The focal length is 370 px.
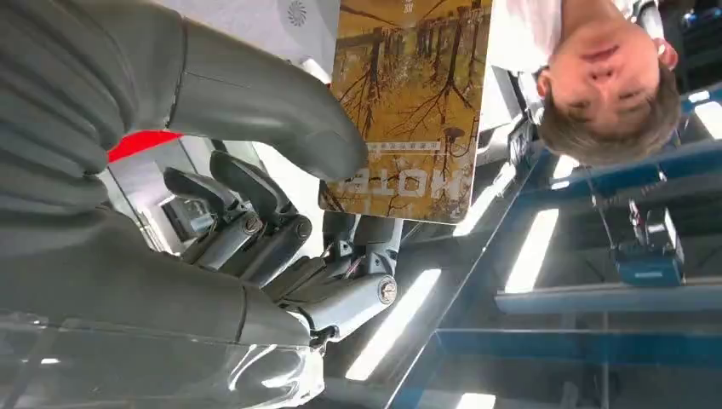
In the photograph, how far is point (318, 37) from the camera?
154.9 centimetres

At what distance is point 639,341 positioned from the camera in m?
2.125

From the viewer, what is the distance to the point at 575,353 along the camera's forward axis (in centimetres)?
236.0

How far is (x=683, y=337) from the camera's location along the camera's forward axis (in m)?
1.995

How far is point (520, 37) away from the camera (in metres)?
0.587

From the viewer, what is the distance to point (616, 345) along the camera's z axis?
7.233 ft

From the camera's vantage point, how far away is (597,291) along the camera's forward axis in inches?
92.80

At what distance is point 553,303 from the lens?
100.92 inches
